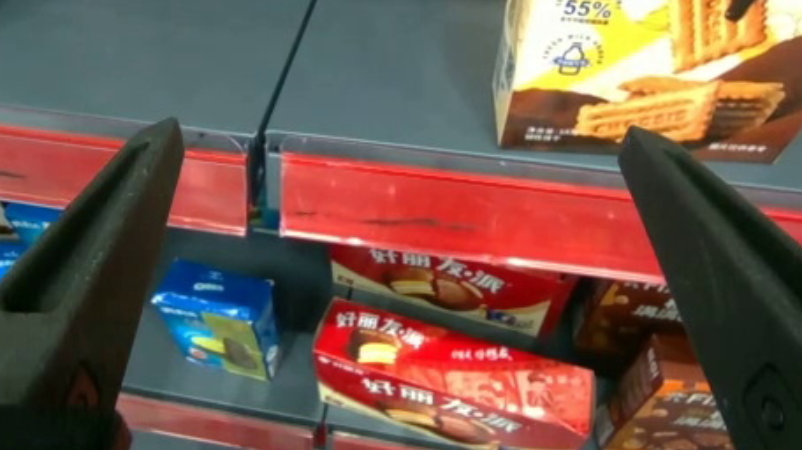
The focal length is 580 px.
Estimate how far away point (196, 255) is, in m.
0.689
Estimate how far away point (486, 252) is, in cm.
26.0
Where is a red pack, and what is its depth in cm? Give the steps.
Location: (486, 396)
Edge pixels: (315, 348), (589, 426)
Size in the image = √((589 - 315)² + (426 - 348)²) = 285 px
Actual size ≈ 24.1 cm
Depth = focal length · actual size / size in the image = 580 · 24.1 / 285 = 49.0 cm
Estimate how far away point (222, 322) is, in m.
0.542
